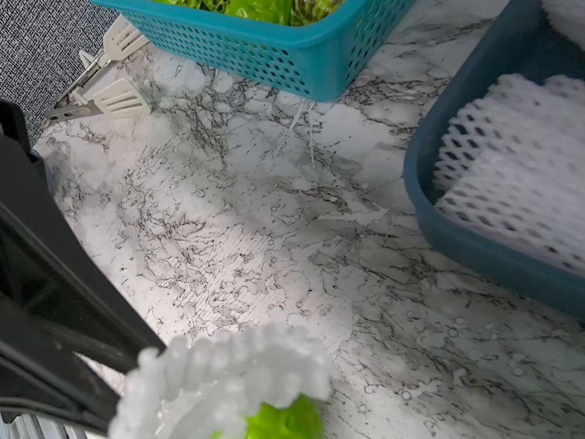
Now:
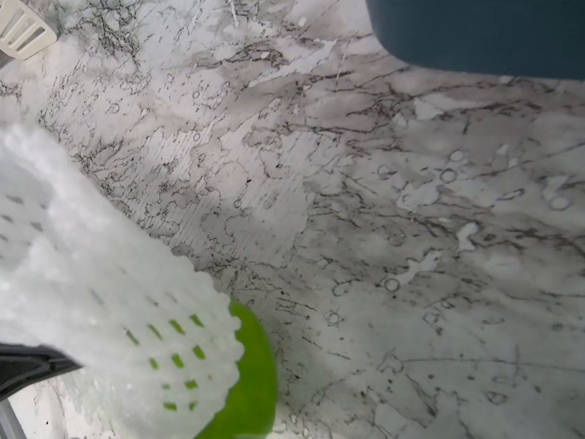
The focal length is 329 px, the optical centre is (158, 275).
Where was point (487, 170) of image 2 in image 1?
[478, 336]
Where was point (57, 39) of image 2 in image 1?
[150, 113]
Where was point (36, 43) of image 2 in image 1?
[131, 110]
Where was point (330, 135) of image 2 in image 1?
[375, 277]
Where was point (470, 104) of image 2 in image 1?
[472, 289]
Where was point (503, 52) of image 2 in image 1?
[496, 273]
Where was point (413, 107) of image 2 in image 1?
[436, 277]
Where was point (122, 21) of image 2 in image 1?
[214, 123]
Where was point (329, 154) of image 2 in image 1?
[373, 290]
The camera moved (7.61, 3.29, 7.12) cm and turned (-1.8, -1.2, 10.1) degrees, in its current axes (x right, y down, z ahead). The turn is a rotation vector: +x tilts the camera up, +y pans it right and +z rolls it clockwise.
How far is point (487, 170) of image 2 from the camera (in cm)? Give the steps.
Same point in image 1: (478, 336)
Lens distortion: small, but non-square pixels can throw off triangulation
Estimated depth ≈ 13.4 cm
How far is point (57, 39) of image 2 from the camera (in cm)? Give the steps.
Same point in image 1: (150, 113)
Lens distortion: small, but non-square pixels can throw off triangulation
Estimated depth ≈ 37.5 cm
